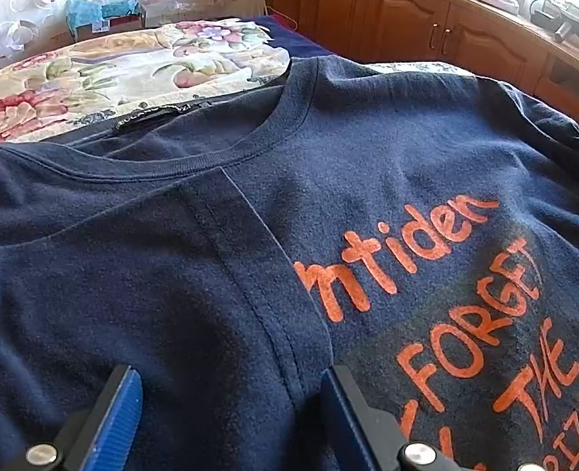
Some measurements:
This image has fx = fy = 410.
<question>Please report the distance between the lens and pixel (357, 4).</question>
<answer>59in</answer>
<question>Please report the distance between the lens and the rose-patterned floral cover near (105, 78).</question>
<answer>35in</answer>
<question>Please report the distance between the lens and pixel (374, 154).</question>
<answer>9in</answer>
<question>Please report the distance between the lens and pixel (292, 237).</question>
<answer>6in</answer>
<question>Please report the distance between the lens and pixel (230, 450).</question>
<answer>4in</answer>
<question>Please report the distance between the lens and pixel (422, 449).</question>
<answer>3in</answer>
